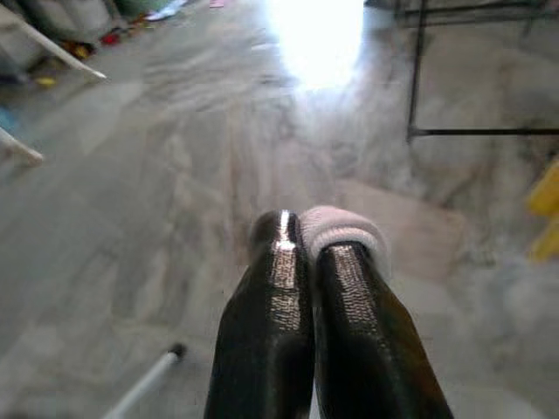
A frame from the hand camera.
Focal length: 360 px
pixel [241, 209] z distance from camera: 38.3in.
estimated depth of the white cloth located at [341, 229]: 3.1in.
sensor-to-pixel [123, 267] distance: 35.8in.
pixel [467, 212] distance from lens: 34.5in.
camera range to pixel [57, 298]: 34.7in.
